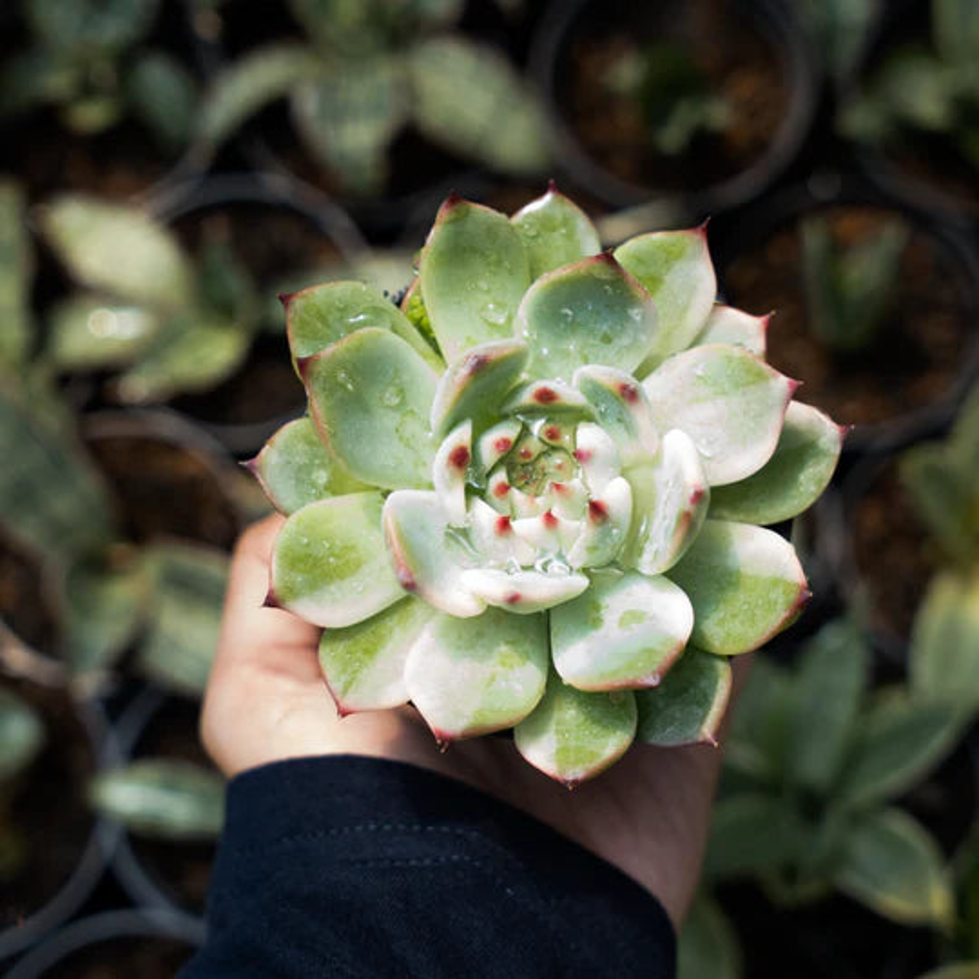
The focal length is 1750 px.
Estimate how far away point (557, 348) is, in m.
0.361
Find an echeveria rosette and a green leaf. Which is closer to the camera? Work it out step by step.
Echeveria rosette: pixel (541, 488), depth: about 36.3 cm
Green leaf: pixel (827, 704), depth: about 49.3 cm
Compare the depths: 36.3 < 49.3
Closer: echeveria rosette
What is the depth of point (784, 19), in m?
0.639
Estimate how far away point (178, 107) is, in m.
0.652
